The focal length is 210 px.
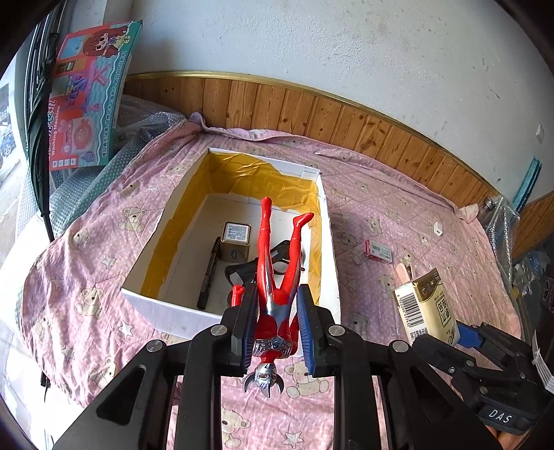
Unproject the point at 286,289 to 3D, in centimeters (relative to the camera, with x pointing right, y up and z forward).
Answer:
(0.6, -3.1, 11.8)

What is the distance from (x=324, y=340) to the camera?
0.243 ft

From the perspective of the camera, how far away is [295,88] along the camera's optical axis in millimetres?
552

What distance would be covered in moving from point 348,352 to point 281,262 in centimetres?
30.6

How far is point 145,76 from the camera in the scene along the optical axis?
508 millimetres

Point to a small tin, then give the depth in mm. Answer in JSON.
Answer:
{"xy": [235, 242], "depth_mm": 326}

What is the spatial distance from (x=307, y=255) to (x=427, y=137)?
26.49 inches

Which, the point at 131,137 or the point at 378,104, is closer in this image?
the point at 131,137

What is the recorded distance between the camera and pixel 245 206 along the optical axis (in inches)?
17.95

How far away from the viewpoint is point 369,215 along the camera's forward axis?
52.7 centimetres

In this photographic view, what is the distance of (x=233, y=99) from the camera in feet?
1.950

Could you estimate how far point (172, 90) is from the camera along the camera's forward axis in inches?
22.08

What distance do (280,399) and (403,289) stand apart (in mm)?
219

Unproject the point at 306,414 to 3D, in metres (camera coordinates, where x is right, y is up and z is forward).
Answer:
(0.040, -0.238, 0.204)

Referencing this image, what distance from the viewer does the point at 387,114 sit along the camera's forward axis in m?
0.562

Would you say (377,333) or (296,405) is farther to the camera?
(377,333)

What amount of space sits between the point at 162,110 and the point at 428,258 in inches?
36.86

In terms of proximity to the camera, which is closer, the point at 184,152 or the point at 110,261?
the point at 110,261
